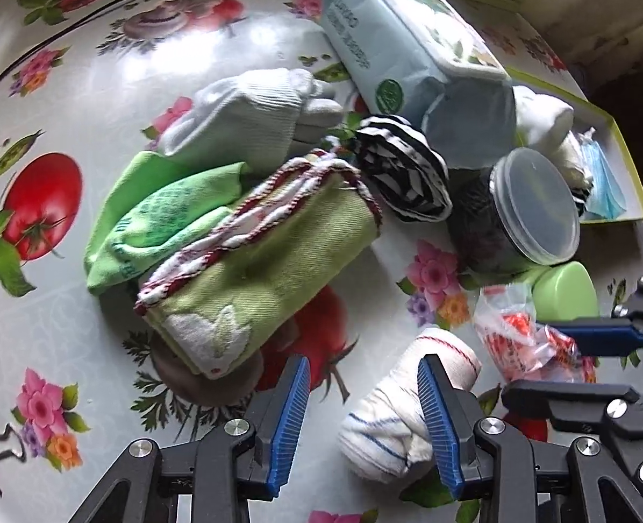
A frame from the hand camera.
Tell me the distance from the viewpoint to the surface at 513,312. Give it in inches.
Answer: 4.6 in, roughly.
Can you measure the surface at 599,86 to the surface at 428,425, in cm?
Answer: ~110.1 cm
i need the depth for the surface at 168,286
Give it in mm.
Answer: Roughly 117 mm.
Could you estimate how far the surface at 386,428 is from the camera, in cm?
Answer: The camera is 12.6 cm from the surface at 386,428.
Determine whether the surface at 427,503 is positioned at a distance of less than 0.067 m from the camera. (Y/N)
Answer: N
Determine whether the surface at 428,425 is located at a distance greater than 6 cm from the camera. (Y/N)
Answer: Y
